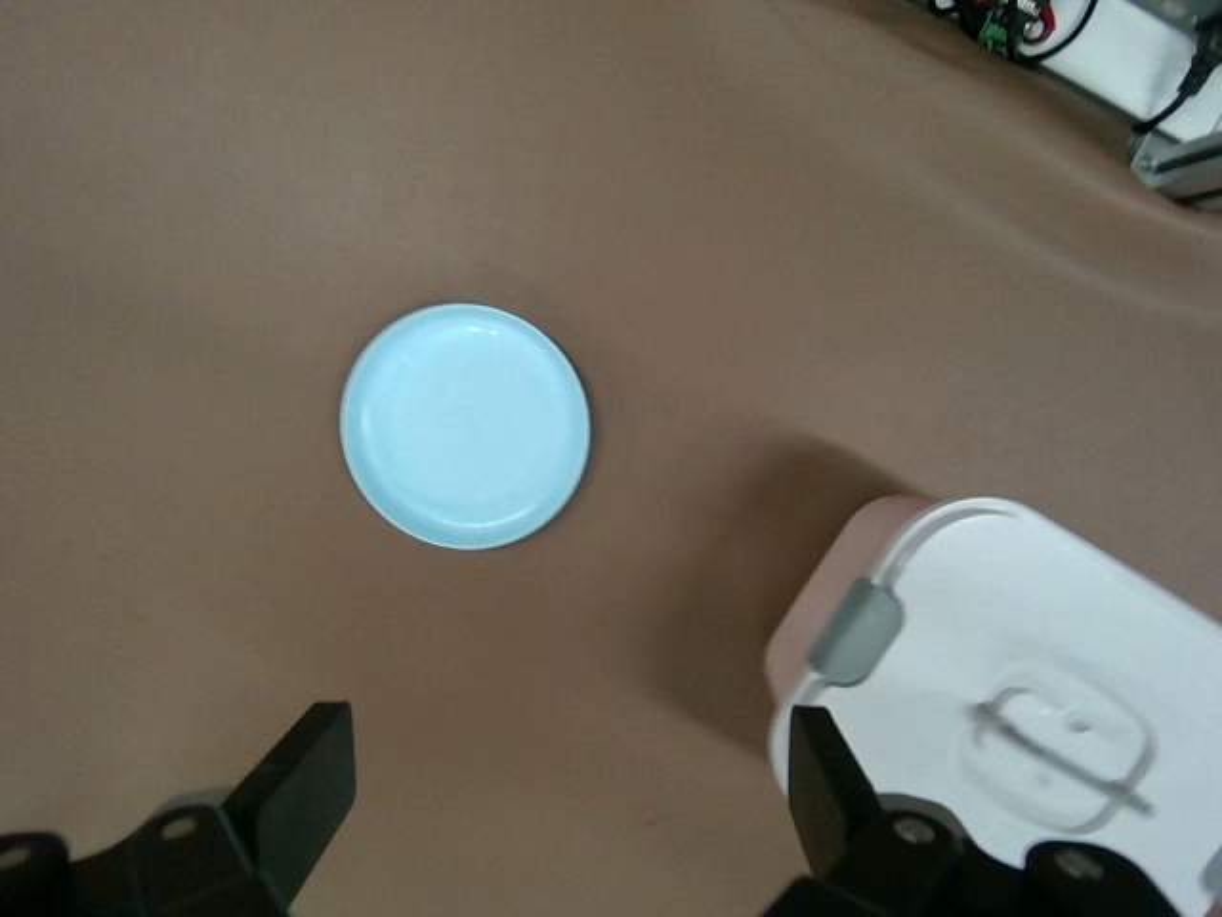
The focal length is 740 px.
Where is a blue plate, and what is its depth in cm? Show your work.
Location: (464, 411)
Opposite edges: (340, 426), (589, 426)
Size in pixels = 589 - 340 = 249 px
True size: about 18.7 cm
Depth = focal length * true size / size in pixels = 740 * 18.7 / 249 = 55.6 cm
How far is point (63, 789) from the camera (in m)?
0.613
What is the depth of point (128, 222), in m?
0.542
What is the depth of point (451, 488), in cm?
57.7
